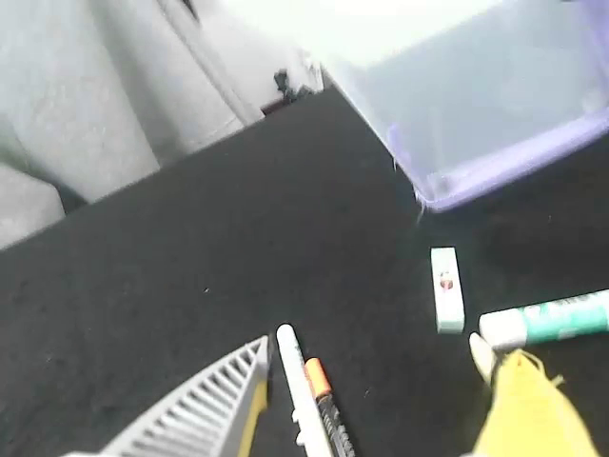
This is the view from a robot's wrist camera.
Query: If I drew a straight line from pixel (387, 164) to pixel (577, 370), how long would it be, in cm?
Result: Approximately 22 centimetres.
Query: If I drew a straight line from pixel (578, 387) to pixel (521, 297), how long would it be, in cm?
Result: Approximately 6 centimetres.
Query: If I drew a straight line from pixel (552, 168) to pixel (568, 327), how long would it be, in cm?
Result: Approximately 14 centimetres.
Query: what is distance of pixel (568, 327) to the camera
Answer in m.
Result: About 0.27 metres from the camera.
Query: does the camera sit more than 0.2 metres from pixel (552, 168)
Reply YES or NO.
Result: YES
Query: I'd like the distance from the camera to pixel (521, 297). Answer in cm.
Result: Approximately 29 centimetres.
